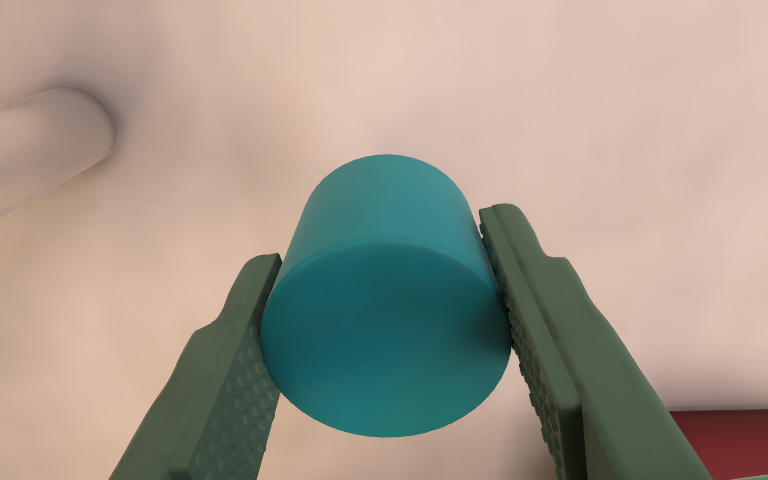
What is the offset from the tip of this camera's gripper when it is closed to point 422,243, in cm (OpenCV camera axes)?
(0.7, -0.2, -5.1)

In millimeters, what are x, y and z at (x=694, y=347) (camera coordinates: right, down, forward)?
(154, 53, 241)

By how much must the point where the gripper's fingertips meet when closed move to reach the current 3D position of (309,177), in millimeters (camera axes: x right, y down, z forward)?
(-32, -29, 57)

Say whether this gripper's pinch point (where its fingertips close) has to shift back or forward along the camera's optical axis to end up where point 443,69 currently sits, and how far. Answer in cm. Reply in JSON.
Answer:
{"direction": "forward", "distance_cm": 3.7}

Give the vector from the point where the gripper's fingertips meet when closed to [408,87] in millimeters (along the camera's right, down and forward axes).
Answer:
(9, -61, 40)

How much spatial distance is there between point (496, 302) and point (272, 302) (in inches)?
1.85

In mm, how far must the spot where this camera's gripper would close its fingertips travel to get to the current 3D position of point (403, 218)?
43

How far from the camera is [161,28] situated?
17.8cm

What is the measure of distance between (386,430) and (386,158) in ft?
0.240

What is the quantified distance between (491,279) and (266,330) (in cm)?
5.0

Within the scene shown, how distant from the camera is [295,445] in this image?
276 millimetres

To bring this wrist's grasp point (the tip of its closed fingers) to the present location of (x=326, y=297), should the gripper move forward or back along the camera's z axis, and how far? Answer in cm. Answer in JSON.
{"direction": "back", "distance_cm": 4.5}

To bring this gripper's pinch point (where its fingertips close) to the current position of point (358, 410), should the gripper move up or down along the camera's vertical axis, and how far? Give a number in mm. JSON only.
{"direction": "down", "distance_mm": 38}

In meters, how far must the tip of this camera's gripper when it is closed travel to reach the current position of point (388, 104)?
0.070

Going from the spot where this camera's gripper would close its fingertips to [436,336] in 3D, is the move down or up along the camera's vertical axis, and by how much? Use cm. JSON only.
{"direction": "down", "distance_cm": 1.8}

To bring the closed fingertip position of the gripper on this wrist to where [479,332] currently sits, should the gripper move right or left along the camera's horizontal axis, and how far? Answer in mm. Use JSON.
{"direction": "right", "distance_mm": 20}

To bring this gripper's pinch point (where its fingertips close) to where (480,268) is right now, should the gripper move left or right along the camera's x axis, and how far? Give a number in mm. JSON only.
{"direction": "right", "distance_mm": 19}

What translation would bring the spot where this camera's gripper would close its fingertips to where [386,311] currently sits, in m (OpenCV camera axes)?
(0.000, 0.012, -0.044)

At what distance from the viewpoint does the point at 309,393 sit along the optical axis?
114 millimetres

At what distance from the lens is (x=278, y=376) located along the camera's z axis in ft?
0.365
